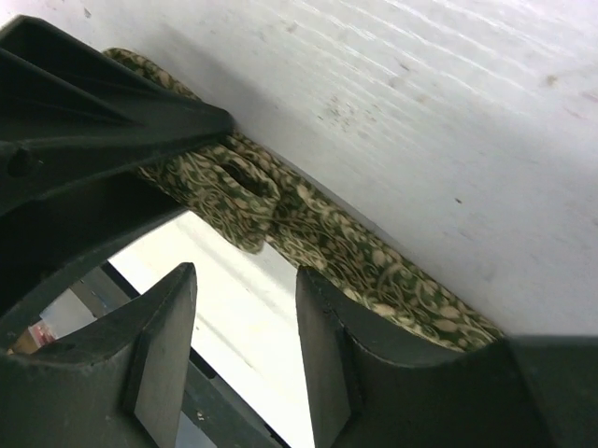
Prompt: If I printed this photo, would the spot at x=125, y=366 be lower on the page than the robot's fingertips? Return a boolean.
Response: true

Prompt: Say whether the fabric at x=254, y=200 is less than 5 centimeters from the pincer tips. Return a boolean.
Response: true

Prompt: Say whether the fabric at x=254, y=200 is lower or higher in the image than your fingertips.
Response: higher

